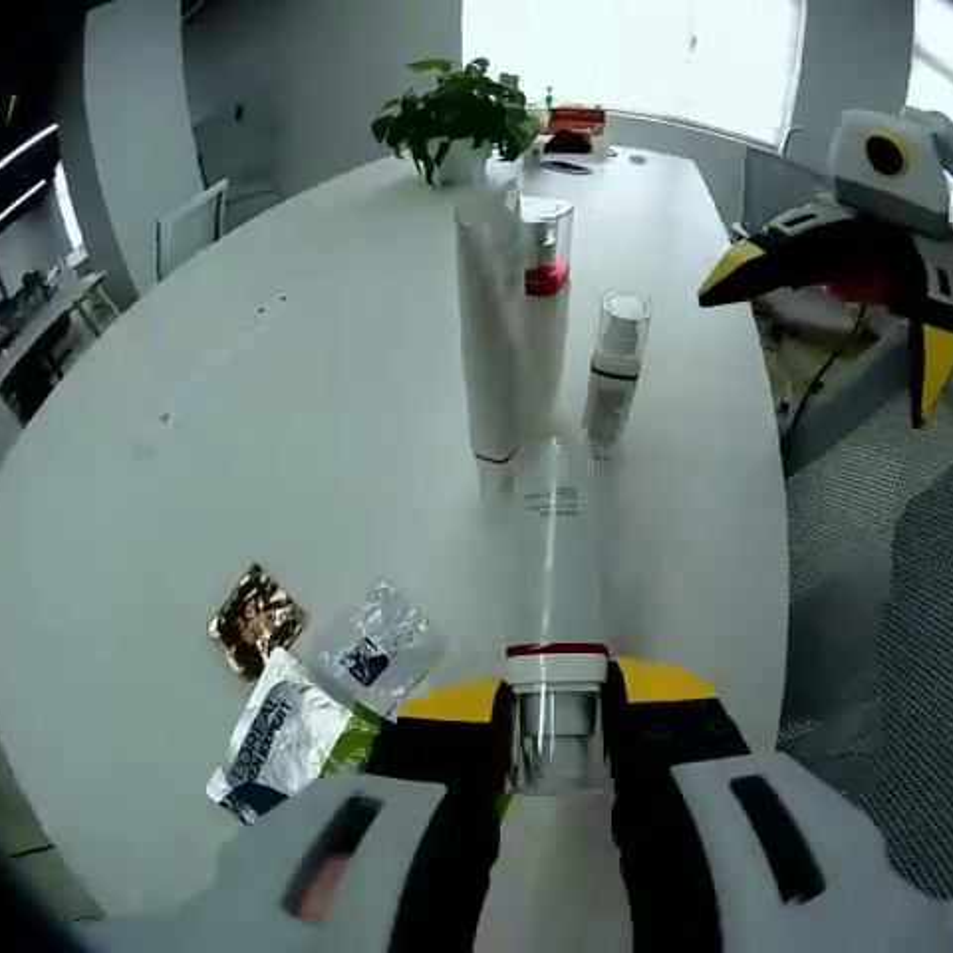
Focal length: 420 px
- A curtain drawn across the picture starting from the right side would cover which first, the potted plant or the small bottle at (624, 312)?
- The small bottle.
- When swapping the potted plant and the small bottle at (624, 312), which object travels toward the left of the frame: the potted plant or the small bottle at (624, 312)?
- The small bottle.
- Would the small bottle at (624, 312) need a longer hook than the potted plant to pull it in to the camera?
- No.
